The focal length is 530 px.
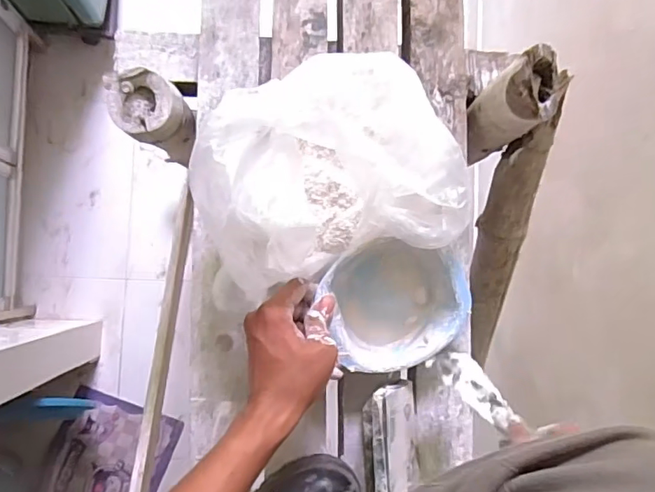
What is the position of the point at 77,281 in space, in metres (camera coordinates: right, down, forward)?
(-0.709, 0.100, 1.510)

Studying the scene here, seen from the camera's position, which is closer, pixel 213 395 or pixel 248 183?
pixel 248 183

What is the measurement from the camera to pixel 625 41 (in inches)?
36.07

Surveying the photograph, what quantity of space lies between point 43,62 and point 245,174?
130.4cm

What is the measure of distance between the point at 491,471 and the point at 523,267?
1.126 meters

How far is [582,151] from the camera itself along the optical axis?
104.6 centimetres

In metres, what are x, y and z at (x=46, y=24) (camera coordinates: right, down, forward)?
(-0.737, -0.581, 1.398)

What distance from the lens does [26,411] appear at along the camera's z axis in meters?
1.372

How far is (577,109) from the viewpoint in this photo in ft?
3.428

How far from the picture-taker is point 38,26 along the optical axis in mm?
1379

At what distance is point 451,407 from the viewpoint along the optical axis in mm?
563

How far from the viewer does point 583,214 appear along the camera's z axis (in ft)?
3.448

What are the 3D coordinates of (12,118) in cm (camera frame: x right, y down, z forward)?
(-76.2, -30.8, 129.1)

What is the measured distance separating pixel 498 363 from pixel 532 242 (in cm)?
33.2

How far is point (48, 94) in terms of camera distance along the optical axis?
1.464 m

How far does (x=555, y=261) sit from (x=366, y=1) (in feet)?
2.618

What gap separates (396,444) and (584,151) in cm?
77.8

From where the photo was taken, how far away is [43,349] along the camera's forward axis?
1061 mm

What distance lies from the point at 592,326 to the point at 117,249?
1.229 metres

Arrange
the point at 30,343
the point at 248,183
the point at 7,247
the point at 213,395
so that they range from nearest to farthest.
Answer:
the point at 248,183, the point at 213,395, the point at 30,343, the point at 7,247

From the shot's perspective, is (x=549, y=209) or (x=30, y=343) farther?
(x=549, y=209)

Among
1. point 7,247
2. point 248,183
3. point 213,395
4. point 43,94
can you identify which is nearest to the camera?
point 248,183

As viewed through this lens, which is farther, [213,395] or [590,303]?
[590,303]
